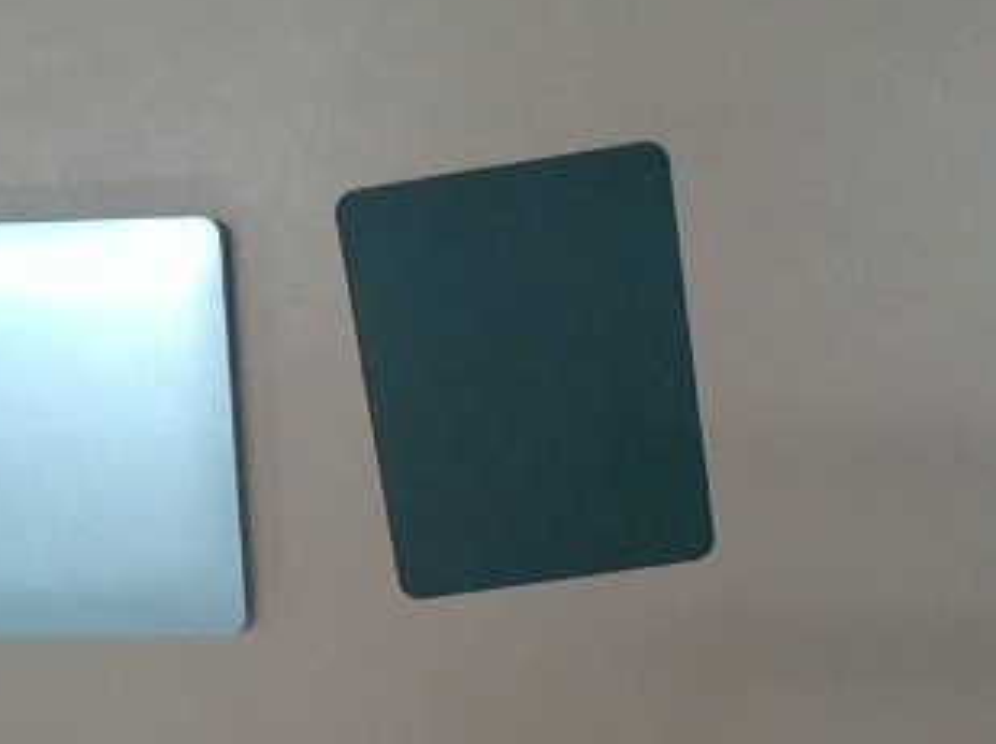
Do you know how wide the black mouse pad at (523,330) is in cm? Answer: about 16.3 centimeters
